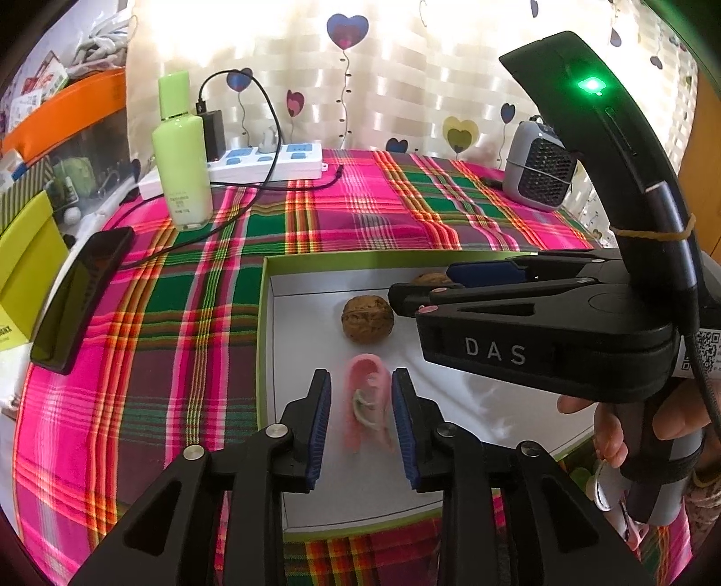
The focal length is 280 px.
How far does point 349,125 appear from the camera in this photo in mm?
392

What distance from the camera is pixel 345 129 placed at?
1.305 ft

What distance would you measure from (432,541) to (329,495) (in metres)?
0.057

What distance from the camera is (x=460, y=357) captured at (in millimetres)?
79

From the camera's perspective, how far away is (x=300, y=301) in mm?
180

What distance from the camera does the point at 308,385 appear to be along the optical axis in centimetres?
14.4

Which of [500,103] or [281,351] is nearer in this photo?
[281,351]

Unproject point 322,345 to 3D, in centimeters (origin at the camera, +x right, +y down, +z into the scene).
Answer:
(-2.2, 2.3, 16.2)

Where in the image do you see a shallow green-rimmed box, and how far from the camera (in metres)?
(264, 316), 0.139 metres

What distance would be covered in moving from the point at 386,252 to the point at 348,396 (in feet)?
0.292

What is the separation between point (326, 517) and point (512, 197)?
16.93 inches

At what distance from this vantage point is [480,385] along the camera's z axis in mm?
154

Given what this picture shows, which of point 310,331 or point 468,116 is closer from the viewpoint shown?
point 310,331

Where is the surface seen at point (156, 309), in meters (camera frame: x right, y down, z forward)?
(-0.149, 0.002, 0.164)

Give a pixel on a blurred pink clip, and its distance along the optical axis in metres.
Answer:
(367, 401), 0.135 metres

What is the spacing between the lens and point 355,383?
0.146 m

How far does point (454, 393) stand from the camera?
0.150 meters

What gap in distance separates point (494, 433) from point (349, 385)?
3.48 inches

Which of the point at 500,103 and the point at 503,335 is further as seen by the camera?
the point at 500,103
